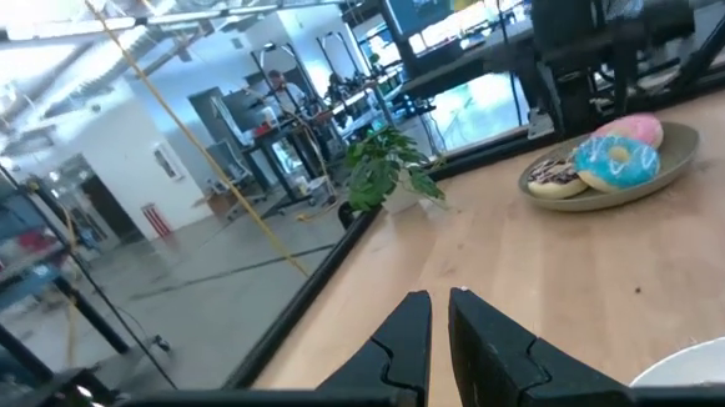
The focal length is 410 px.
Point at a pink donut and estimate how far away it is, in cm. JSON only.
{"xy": [639, 126], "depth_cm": 46.4}
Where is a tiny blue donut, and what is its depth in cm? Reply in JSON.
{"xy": [617, 162], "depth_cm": 42.0}
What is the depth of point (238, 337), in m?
2.430
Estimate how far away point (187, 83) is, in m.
4.664
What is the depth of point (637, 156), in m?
0.415
